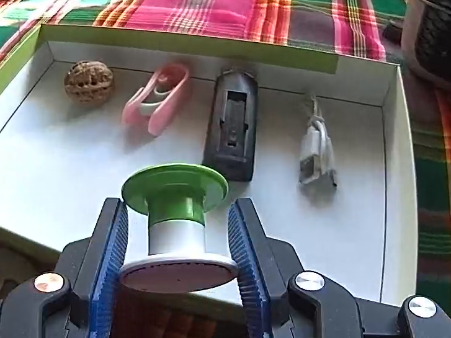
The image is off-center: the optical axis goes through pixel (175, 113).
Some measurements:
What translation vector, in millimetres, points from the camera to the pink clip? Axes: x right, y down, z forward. (-10, -7, 228)
